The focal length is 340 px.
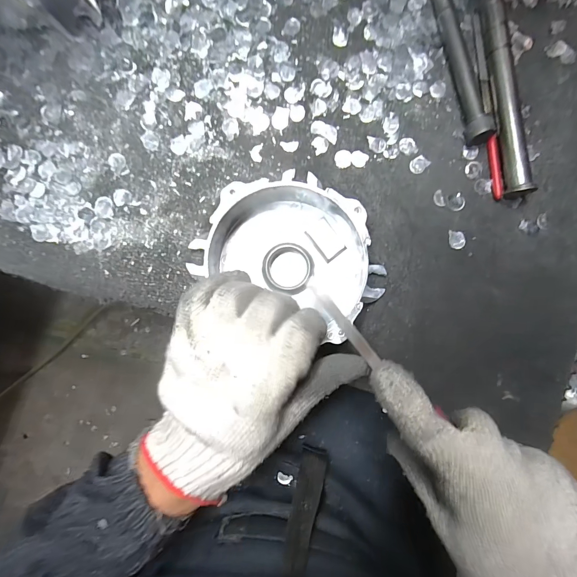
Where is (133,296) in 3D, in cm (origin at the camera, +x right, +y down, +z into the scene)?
(-13.2, 0.9, 30.3)

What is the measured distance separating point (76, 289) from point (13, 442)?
46.58 inches

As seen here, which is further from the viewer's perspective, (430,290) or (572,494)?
(430,290)

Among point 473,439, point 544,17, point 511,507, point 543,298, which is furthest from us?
point 544,17

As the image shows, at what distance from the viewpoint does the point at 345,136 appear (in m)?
0.312

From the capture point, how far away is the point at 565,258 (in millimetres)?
292

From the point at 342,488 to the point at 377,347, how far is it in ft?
0.472

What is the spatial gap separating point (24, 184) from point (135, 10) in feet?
0.602

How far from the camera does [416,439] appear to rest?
207 millimetres

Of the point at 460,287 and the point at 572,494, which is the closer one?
the point at 572,494

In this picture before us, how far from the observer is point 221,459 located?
215 mm

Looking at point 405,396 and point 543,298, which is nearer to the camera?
point 405,396

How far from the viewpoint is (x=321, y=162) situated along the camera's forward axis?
31.2 cm

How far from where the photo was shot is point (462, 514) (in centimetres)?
18.2

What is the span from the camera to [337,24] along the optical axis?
1.057 ft

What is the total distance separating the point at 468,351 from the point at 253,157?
26.1 cm

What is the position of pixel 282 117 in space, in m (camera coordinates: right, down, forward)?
(-0.003, -0.153, 0.317)

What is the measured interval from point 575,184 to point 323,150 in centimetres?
23.7

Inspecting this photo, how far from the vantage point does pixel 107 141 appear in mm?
322

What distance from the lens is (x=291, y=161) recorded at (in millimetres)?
313

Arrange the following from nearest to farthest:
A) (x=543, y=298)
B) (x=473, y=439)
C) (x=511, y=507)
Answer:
1. (x=511, y=507)
2. (x=473, y=439)
3. (x=543, y=298)

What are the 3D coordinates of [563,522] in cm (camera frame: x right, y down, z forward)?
(16.0, 13.6, 17.4)

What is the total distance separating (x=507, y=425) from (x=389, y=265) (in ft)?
0.584
